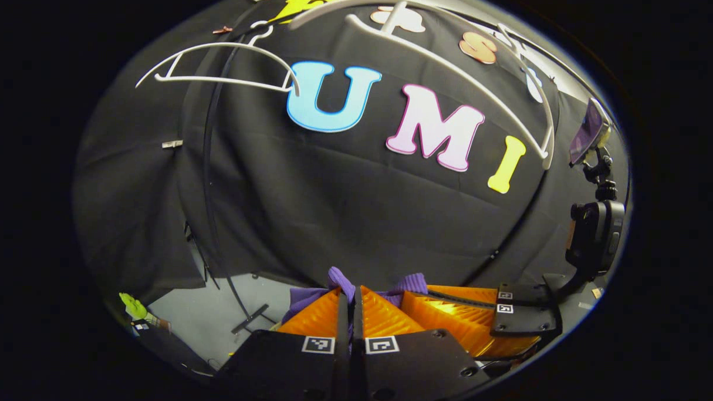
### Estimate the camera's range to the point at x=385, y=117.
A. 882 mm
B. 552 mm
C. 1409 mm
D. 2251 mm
B

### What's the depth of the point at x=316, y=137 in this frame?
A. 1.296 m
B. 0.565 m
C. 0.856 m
B

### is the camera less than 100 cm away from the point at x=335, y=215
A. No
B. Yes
B

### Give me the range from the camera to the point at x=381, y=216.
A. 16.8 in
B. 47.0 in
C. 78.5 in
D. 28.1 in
D

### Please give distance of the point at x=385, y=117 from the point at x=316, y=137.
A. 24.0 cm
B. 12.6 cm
A

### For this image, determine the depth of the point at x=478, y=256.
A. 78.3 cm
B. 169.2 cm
A

